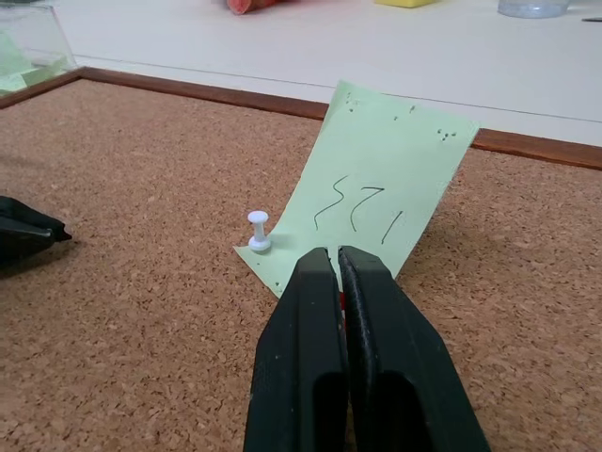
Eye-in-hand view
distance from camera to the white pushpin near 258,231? 12.5 cm
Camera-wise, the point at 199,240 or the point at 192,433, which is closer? the point at 192,433
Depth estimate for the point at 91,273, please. 12.7 cm
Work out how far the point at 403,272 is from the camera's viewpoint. 11.8 cm
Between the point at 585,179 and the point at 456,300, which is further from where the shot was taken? the point at 585,179
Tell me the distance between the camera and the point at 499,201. 14.3 cm
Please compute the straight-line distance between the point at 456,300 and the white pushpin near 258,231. 6.5 cm
